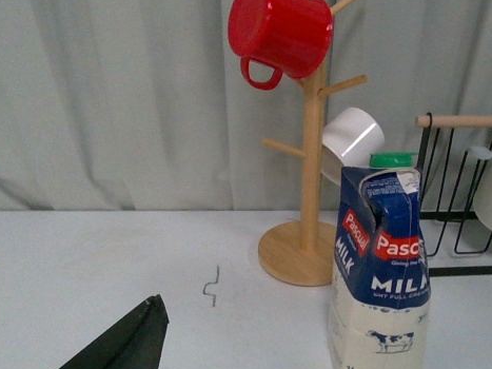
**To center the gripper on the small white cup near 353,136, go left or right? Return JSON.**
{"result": "right"}

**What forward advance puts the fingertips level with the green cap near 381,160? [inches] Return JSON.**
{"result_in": 7.8}

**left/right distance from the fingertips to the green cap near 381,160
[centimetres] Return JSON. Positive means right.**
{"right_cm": 5.5}

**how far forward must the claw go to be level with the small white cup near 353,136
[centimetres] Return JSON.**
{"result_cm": 36.5}

